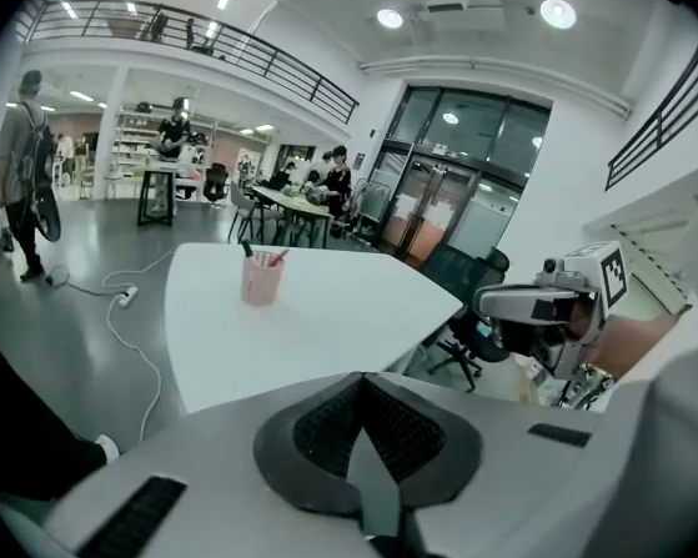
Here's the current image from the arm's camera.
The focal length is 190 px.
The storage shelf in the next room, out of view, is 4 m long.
Input: Along the viewing direction, how far away is pixel column 386, row 205 (meters)? Return JSON.
Output: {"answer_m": 4.25}
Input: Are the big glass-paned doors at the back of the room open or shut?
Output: They look shut.
Input: distance from camera to pixel column 210, row 306 (meters)? Return JSON.
Output: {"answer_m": 0.34}
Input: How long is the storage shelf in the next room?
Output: 4 m
Input: Tell me the distance from the viewpoint to the spot seen at column 262, row 280. Give it in meters. Return JSON.
Output: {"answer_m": 0.38}
Input: How far into the scene is pixel column 492, row 239, counting from the camera (meters)? Return JSON.
Output: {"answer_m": 3.05}
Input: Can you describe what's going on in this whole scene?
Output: This is a bright, high-ceilinged workspace with a railed upper level, where several people are standing or working around tables in the background. In front of the gripper is a white table with a pink cup holding a few pens or similar items. A white cable runs across the grey floor, and someone's arm with another white device carrying a black-and-white marker is on the right.
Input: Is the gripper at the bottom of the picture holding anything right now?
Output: No, the gripper doesn't appear to be holding anything.
